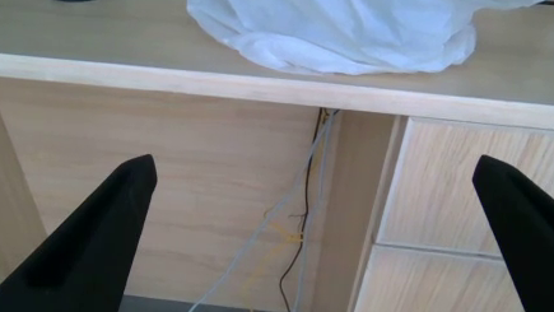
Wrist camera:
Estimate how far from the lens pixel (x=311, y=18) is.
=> Somewhere near 28 centimetres.
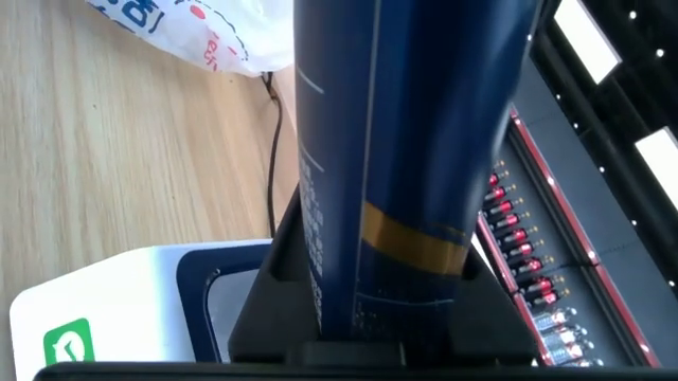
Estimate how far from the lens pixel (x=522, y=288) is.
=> Somewhere near 165 centimetres.
